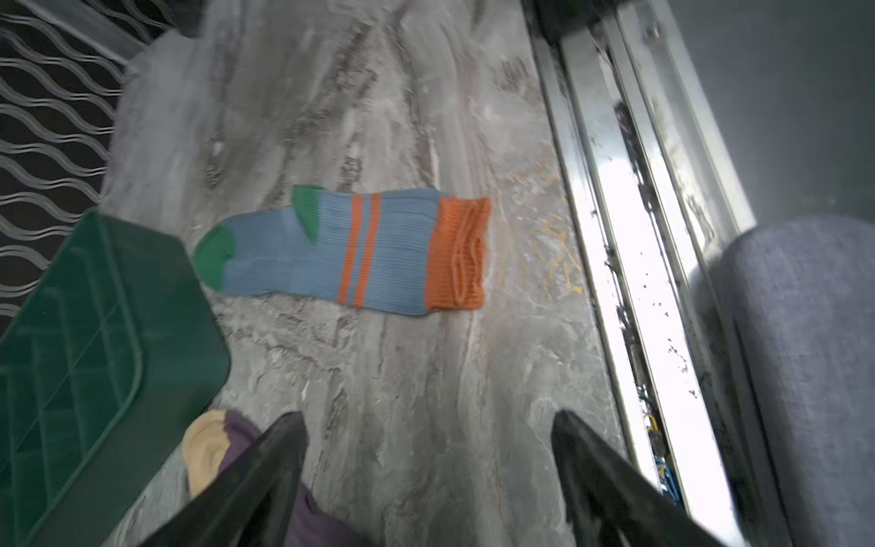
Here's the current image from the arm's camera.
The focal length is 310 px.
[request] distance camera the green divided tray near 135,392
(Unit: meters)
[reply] 0.236 meters
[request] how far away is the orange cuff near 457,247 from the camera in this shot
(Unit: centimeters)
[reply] 23.2 centimeters
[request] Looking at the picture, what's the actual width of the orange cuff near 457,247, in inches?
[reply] 1.7 inches
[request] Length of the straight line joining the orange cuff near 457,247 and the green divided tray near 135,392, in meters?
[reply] 0.269 meters
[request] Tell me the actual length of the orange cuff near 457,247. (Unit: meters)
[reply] 0.081 meters
